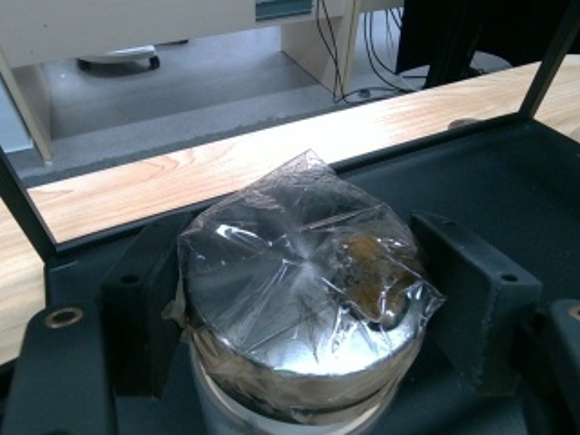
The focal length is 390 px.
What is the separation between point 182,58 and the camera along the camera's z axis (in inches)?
83.48

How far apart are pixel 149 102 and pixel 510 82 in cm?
162.9

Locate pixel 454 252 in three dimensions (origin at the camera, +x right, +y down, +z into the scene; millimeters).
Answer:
(33, 7, 83)

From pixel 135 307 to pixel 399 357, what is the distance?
4.6 cm

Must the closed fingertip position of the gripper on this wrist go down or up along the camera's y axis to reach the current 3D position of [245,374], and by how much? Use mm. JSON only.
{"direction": "down", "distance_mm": 20}

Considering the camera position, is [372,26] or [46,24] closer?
[46,24]

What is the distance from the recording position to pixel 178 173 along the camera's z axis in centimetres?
30.3

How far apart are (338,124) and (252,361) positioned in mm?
328

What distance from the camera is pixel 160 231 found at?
8.6 centimetres

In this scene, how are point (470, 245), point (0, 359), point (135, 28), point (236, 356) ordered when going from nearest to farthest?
point (236, 356) → point (470, 245) → point (0, 359) → point (135, 28)

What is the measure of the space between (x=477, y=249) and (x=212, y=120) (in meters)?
1.67

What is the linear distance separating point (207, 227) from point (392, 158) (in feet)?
0.82

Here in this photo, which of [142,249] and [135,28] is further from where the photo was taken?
[135,28]

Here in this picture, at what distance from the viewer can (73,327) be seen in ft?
0.20

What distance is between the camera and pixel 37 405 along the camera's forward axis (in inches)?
1.81

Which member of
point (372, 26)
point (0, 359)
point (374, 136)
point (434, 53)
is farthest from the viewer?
point (372, 26)

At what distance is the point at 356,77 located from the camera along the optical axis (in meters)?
1.94

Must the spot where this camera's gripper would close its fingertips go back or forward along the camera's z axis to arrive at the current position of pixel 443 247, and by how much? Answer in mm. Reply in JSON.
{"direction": "back", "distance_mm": 26}

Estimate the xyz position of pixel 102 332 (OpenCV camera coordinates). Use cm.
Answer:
(-3.0, 1.8, 6.0)

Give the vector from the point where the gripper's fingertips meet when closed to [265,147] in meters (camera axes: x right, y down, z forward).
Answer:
(-0.023, -0.066, 0.221)

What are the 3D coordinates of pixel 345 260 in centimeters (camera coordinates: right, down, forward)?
(1.0, 0.8, 7.6)

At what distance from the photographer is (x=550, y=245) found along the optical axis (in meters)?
0.25

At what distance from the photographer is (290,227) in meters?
0.08

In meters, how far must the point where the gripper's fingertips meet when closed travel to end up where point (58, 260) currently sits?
0.18

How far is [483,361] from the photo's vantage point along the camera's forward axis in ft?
0.25

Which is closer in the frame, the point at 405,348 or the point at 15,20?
the point at 405,348

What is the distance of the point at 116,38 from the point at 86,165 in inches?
18.20
